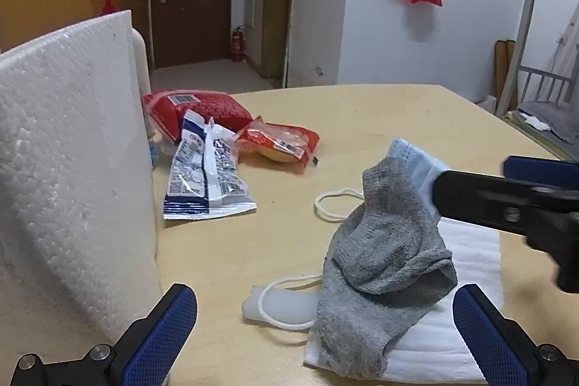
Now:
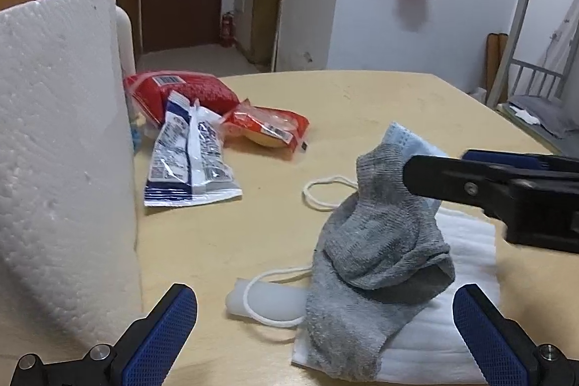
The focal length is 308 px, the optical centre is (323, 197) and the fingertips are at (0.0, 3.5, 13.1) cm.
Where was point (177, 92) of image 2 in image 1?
[192, 111]
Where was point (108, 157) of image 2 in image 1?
[131, 173]
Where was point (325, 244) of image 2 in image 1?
[334, 252]
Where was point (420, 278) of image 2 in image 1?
[424, 283]
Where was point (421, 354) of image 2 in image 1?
[425, 355]
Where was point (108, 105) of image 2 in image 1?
[129, 125]
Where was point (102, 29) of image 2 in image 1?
[122, 55]
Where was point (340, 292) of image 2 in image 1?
[348, 297]
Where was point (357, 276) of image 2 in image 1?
[364, 282]
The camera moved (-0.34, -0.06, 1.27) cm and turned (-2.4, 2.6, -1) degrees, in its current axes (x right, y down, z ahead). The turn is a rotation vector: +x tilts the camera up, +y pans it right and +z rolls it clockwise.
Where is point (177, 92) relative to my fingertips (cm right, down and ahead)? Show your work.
Same point in image 1: (192, 111)
Lens distortion: too large to triangulate
Depth ~ 25.6 cm
Right of the camera ~ -13.9 cm
Down from the camera ~ -9.9 cm
From the fingertips = (right, down, depth) - fingertips = (-13.9, -9.9, 25.6) - (0.0, 3.5, 13.1) = (-13.9, -13.4, 12.5) cm
If I closed now, would that point be between the fingertips? no
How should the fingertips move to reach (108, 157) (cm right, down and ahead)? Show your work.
Same point in image 1: (131, 173)
Lens distortion: too large to triangulate
Depth ~ 13.3 cm
Right of the camera ~ -11.4 cm
Down from the camera ~ -2.1 cm
From the fingertips = (right, down, depth) - fingertips = (-11.4, -2.1, 13.3) - (0.0, 3.5, 13.1) = (-11.4, -5.6, 0.2) cm
If I closed now, would that point be between the fingertips? no
